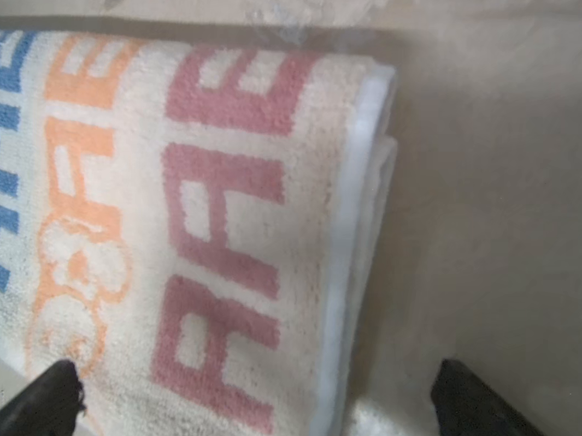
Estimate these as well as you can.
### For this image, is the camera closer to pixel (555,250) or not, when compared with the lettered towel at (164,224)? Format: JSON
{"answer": true}

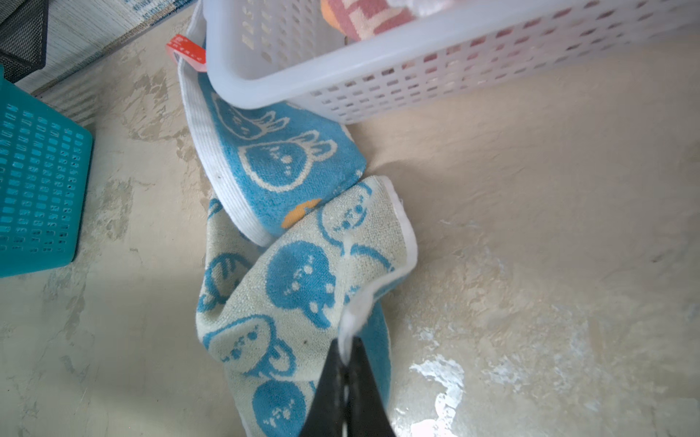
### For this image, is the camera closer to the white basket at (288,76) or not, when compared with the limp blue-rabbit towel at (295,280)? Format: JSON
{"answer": true}

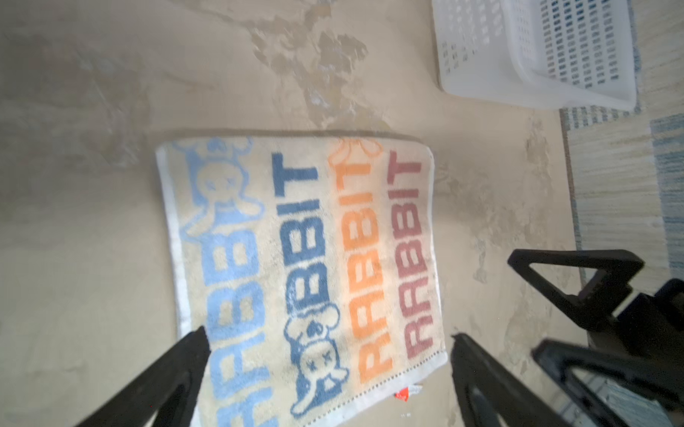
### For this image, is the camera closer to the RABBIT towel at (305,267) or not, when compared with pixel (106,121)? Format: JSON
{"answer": false}

